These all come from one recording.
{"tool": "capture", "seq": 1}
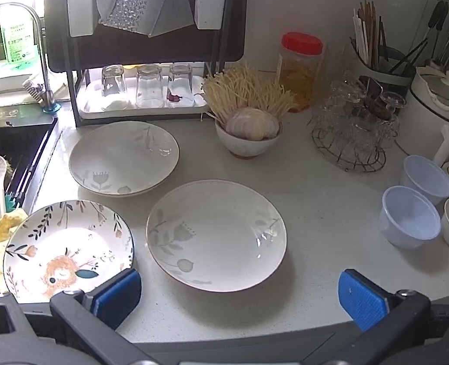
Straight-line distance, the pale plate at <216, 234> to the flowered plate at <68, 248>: 212 mm.
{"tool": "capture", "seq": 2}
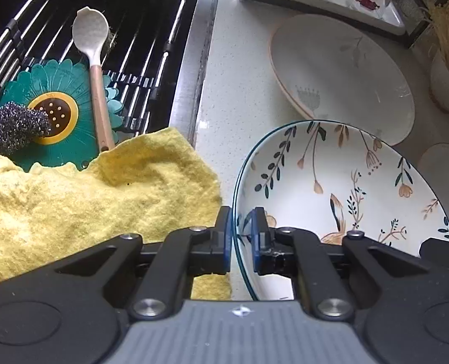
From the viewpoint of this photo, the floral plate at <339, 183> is 228 mm away.
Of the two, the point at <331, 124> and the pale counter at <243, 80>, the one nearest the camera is the point at <331, 124>.
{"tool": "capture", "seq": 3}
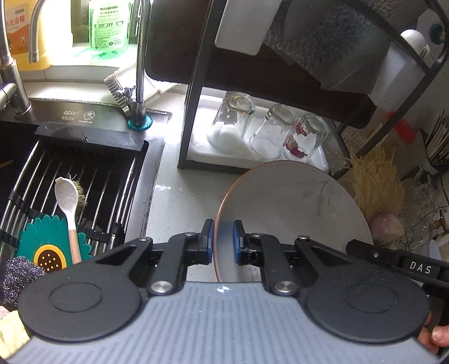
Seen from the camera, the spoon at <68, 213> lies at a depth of 274 mm.
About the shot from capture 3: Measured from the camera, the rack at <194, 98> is 206 mm away.
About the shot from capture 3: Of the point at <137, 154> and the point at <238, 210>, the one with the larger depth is the point at <137, 154>.
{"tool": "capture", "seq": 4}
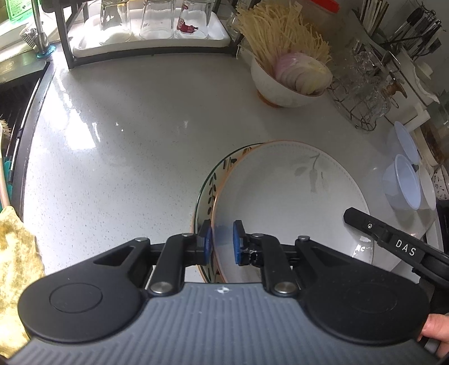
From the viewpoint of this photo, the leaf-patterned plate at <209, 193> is 162 mm away.
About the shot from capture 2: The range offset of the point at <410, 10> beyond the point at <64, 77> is 53 mm.
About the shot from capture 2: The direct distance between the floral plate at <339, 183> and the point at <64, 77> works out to 340 mm.
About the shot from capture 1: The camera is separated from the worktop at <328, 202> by 537 mm.
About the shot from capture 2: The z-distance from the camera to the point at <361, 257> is 85 mm.
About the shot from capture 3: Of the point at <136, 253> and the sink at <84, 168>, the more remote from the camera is the sink at <84, 168>.
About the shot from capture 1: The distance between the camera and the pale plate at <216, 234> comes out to 456 mm.
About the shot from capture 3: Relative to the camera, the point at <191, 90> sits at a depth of 197 mm.
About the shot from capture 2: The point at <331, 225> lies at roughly 215 mm from the camera.
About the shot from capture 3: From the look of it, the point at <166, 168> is 308 mm from the camera.
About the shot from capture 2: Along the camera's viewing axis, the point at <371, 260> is 82 mm out.
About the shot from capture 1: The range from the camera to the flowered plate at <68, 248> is 409 mm.
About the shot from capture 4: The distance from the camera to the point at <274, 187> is 202 mm.
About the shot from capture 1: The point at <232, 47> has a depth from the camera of 643 mm.
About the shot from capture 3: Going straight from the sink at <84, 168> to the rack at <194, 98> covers 259 mm.
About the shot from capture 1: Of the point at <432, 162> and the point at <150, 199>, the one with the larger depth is the point at <432, 162>.
